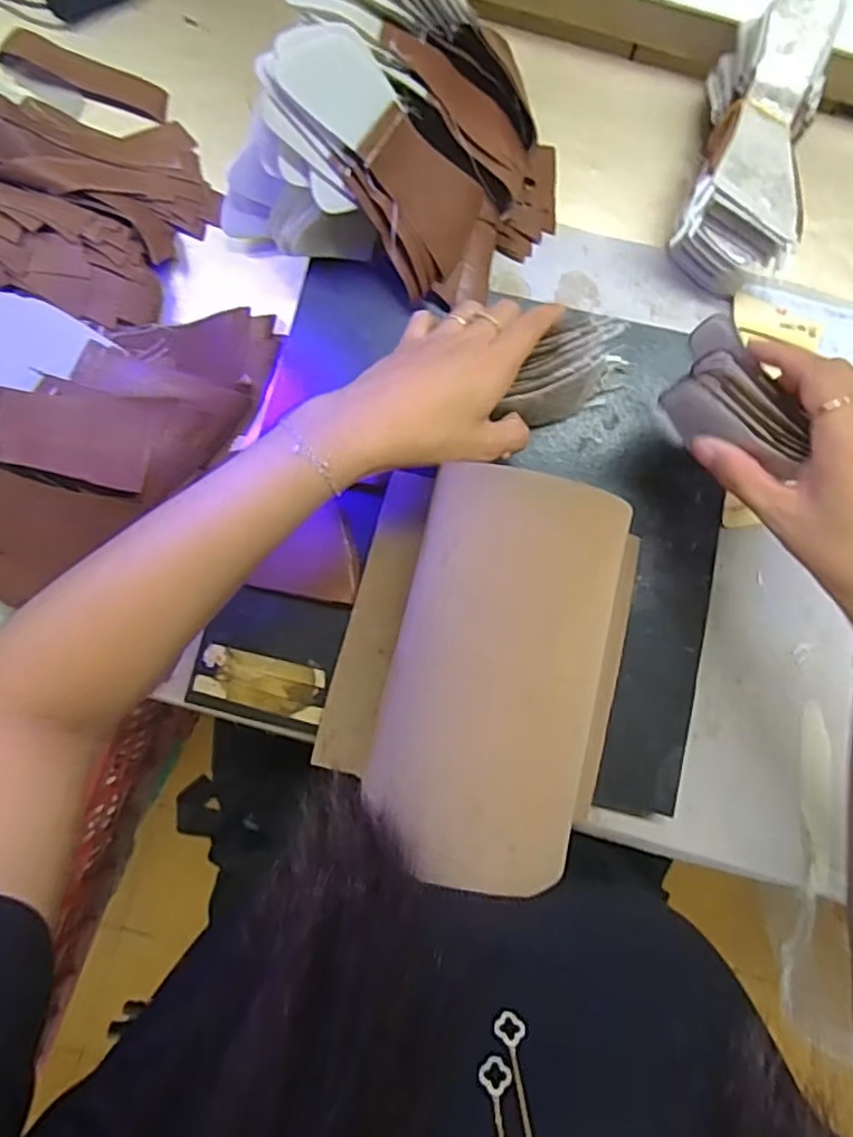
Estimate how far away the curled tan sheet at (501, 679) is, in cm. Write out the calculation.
Opposite edges: (555, 477), (455, 890)
Real span: about 19.7 cm
Apparent span = sqrt((555 - 455)^2 + (890 - 477)^2) = 425 px
Focal length: about 660 px
Distance = focal length * real span / apparent span = 660 * 19.7 / 425 = 30.6 cm
